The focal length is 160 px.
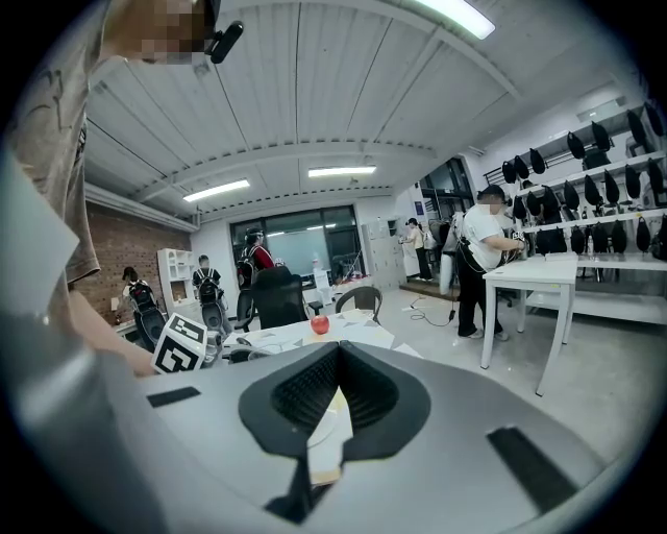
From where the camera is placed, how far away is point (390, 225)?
13.177 ft

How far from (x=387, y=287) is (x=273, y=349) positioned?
11.966 ft

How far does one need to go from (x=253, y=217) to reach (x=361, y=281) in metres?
3.190

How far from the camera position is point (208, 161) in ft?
5.696

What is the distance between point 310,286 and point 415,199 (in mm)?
4169

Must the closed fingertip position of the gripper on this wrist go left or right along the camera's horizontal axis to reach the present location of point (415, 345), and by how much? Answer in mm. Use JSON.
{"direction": "right", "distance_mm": 844}

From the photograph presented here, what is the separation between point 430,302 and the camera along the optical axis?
8.289ft

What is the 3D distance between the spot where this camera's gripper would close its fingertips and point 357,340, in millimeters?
473

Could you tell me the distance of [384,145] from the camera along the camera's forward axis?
230.6cm

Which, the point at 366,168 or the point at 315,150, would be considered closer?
the point at 315,150

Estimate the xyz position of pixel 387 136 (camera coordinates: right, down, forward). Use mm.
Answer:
(802, -2119, 2107)

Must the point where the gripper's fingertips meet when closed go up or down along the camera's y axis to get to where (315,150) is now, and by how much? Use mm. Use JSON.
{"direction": "up", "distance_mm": 1784}

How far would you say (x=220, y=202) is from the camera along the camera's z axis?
3.076 meters

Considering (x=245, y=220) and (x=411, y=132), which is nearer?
(x=411, y=132)

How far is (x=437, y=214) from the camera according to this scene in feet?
16.260

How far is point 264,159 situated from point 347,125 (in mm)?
1292

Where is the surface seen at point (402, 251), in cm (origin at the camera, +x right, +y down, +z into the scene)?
(168.1, -33.9, 393.2)

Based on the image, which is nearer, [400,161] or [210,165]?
[210,165]

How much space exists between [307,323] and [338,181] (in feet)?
11.763

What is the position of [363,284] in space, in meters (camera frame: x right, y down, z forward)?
(0.627, 0.488, 3.920)

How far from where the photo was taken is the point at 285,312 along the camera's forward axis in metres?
1.395

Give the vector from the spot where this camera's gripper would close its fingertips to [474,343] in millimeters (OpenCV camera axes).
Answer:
(1376, 739, 1082)

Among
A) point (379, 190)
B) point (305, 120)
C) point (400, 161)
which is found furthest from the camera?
point (379, 190)

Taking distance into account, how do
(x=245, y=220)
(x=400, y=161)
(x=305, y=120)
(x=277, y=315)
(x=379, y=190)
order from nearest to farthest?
(x=277, y=315)
(x=305, y=120)
(x=400, y=161)
(x=245, y=220)
(x=379, y=190)

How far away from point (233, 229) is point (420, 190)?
576.1cm

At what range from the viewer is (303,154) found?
205.9 cm

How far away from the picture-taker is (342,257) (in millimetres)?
4238
